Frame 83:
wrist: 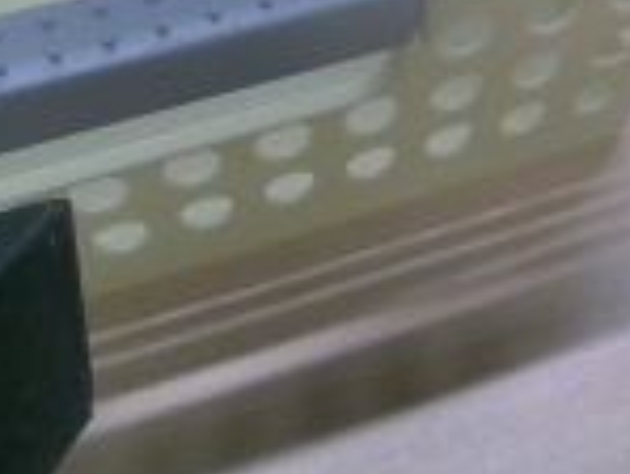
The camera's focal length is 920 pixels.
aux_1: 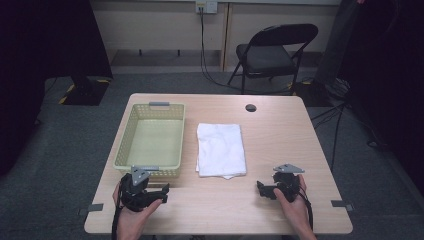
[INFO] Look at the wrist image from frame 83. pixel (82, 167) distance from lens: 136 millimeters.
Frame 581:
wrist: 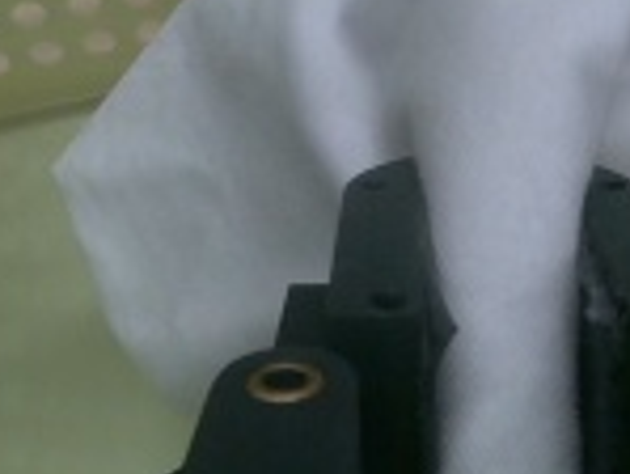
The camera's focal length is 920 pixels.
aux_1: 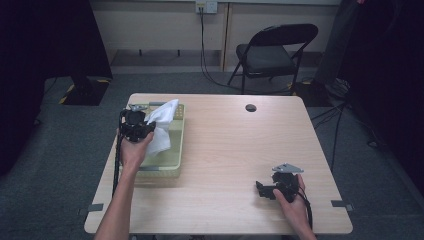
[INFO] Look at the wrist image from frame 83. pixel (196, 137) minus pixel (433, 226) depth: -46 millimeters.
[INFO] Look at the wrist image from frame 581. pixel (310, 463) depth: 63 millimeters.
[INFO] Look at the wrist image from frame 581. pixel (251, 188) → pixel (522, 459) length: 72 millimeters.
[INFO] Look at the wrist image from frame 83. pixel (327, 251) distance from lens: 183 millimeters.
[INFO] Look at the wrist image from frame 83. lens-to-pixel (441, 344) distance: 173 millimeters.
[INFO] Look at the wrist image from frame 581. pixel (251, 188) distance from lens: 142 millimeters.
